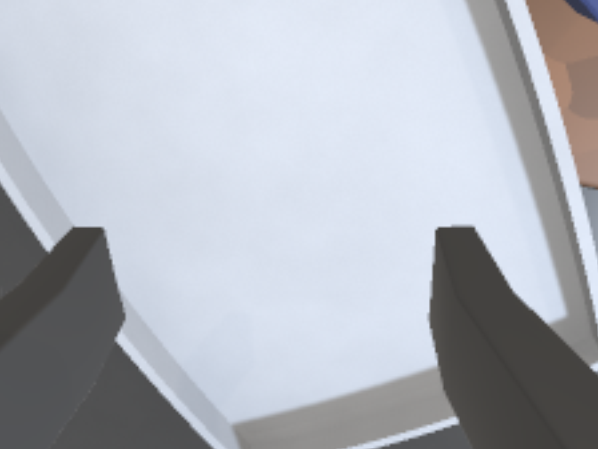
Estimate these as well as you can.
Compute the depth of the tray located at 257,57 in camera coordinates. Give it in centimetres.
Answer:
About 15.4 centimetres.
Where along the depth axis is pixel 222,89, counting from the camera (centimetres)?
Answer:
About 16.0 centimetres.
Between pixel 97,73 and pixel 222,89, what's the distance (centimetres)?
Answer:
About 3.9 centimetres.
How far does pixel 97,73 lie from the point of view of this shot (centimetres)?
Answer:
About 15.9 centimetres.
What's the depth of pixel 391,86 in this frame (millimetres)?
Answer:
About 156 millimetres.
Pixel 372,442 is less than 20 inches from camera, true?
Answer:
Yes.
